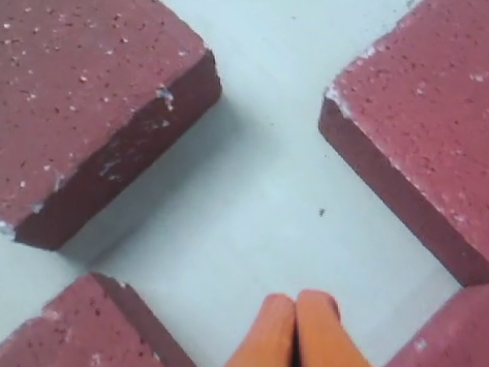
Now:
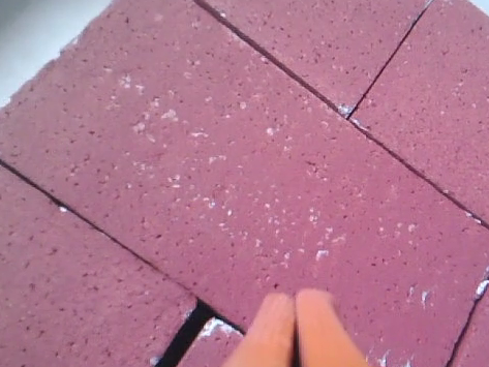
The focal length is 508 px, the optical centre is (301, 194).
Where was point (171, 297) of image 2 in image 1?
out of view
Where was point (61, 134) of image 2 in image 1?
out of view
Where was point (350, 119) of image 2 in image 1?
out of view
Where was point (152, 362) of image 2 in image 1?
out of view
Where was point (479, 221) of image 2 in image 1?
out of view
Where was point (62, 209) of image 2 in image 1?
out of view
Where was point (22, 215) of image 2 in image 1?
out of view
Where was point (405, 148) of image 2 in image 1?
out of view
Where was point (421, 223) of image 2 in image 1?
out of view
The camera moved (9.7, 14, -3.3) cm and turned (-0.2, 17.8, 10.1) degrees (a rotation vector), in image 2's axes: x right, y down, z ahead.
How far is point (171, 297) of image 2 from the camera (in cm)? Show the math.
Match in image 1: out of view, so can't triangulate
Estimated depth ≈ 22.3 cm
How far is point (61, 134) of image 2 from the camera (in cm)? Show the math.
Match in image 1: out of view, so can't triangulate
Estimated depth ≈ 22.8 cm
